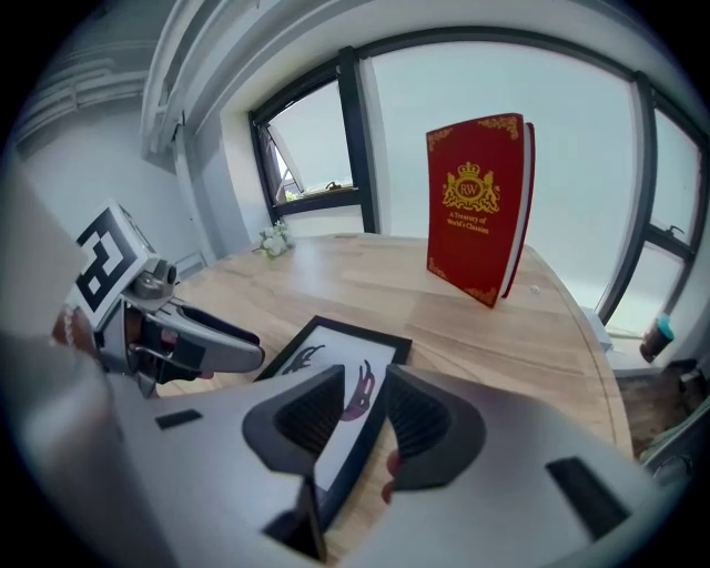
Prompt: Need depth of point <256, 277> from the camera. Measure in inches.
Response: 18.1 in

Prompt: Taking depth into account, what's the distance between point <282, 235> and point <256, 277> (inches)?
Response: 9.8 in

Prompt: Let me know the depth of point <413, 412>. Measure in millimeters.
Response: 72 mm

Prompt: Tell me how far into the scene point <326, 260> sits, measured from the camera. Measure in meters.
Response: 0.486 m

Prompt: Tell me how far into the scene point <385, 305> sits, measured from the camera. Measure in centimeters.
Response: 27.2 cm

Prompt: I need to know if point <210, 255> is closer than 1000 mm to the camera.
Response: no

